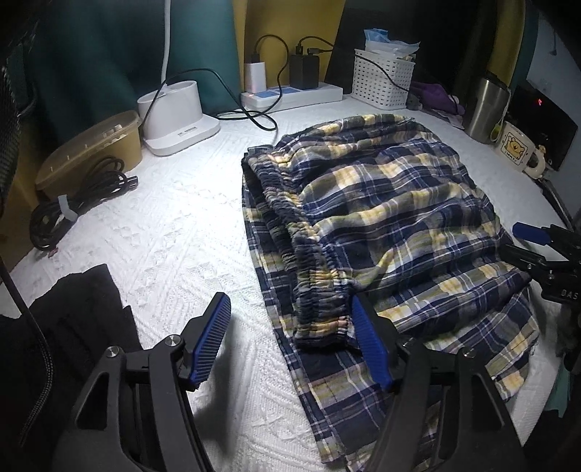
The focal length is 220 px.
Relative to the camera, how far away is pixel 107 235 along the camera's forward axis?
152 mm

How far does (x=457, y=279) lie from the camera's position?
11.6 cm

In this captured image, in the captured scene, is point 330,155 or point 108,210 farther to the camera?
point 108,210

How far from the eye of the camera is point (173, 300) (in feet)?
0.413

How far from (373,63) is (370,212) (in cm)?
31.9

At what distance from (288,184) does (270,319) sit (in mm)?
80

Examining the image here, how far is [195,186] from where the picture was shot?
7.59 inches

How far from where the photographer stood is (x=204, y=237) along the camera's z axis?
0.157 meters

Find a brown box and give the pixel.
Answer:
(90, 153)

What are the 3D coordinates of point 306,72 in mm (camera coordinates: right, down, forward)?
(31, -288, 298)

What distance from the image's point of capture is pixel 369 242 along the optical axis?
0.120m

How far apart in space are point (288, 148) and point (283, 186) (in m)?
0.033

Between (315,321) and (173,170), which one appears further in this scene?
(173,170)

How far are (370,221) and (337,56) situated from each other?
0.406 m

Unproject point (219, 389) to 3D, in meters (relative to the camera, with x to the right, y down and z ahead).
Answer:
(-0.037, 0.080, 0.096)

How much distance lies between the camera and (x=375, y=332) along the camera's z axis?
0.258ft

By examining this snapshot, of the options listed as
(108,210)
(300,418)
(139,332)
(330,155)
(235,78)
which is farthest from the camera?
(235,78)

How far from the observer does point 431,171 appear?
15.8 cm
